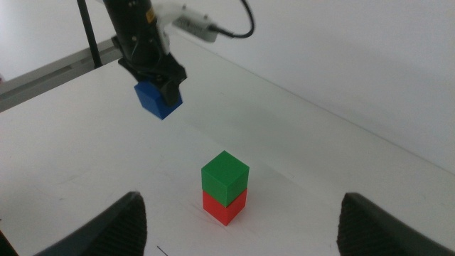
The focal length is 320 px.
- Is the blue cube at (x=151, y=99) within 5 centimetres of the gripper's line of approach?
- no
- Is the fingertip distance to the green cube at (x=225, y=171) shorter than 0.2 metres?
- no
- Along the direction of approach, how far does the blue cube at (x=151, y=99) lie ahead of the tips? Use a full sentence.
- The forward distance from the fingertips along the approach axis to the blue cube at (x=151, y=99) is 0.348 metres.
